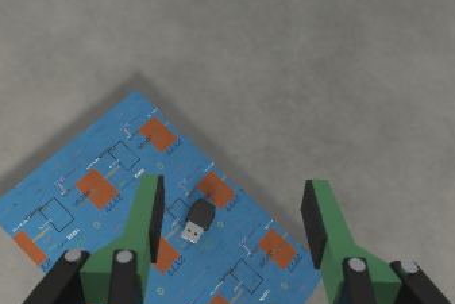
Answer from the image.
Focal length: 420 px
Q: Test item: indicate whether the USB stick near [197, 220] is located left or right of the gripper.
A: left
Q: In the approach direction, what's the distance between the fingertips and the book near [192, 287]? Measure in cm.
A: 5.4 centimeters
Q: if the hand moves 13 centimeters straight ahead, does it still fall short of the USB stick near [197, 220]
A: no
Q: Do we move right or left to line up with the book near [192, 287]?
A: left
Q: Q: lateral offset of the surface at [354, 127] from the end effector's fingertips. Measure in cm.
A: 11.5 centimeters to the right
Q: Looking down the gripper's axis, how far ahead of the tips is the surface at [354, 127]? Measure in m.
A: 0.190 meters
